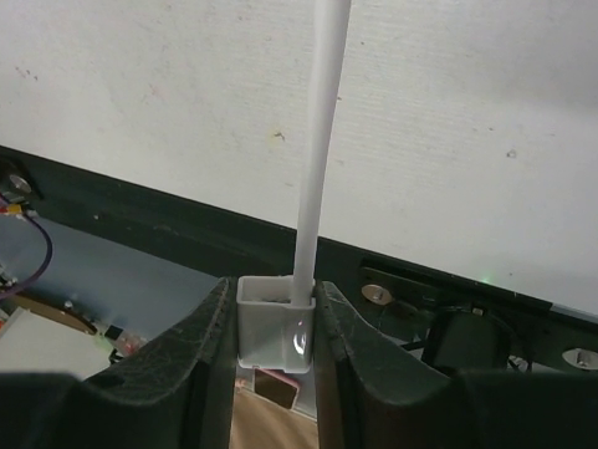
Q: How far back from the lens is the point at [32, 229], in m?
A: Close to 0.728 m.
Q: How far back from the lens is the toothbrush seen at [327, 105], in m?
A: Close to 0.115 m.
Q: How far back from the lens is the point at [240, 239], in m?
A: Close to 0.475 m.
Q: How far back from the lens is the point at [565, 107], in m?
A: Close to 0.239 m.
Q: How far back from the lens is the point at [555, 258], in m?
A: Close to 0.320 m.
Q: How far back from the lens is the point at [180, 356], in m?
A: Close to 0.084 m.
